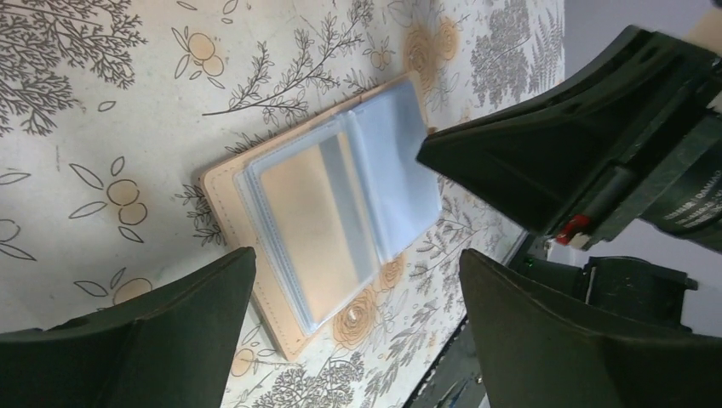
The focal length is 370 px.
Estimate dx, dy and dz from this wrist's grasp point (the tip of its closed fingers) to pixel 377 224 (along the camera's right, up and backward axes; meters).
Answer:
(0.011, 0.009, -0.066)

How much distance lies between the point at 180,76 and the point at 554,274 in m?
0.405

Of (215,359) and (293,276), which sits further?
(293,276)

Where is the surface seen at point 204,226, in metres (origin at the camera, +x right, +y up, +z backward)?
(-0.063, -0.007, -0.146)

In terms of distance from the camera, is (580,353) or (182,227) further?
(182,227)

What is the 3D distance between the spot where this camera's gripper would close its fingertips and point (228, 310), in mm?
53

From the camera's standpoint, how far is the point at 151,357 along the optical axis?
7.7 cm

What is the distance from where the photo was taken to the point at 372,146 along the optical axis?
20.4 centimetres

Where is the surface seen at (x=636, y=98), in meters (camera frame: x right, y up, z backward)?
(0.115, 0.046, -0.152)

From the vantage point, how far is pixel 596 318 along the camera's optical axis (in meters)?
0.078

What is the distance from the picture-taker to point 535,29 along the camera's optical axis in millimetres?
409

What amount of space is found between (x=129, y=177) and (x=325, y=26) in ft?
0.379

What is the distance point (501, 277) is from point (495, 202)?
0.321 ft

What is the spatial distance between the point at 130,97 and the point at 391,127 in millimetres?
134

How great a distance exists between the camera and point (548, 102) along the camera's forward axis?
19.1 cm

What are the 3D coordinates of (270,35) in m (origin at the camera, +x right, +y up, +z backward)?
(-0.040, 0.075, -0.158)

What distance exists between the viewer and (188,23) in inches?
5.22

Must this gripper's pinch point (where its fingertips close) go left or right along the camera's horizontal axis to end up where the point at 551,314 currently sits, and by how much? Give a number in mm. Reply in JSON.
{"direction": "right", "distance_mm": 44}

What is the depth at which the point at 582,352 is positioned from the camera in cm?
6.8

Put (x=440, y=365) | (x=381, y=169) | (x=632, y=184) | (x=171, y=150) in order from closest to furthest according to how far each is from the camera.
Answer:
(x=171, y=150)
(x=632, y=184)
(x=381, y=169)
(x=440, y=365)

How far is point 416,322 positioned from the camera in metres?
0.280

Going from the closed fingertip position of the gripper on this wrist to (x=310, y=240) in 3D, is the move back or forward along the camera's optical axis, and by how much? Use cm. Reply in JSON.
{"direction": "forward", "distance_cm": 2.8}

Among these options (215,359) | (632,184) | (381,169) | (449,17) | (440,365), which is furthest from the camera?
(440,365)

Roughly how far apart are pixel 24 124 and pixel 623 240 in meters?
0.787

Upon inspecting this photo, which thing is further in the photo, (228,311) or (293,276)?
(293,276)

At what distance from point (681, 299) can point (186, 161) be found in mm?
409

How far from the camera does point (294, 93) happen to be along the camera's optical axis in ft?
0.562
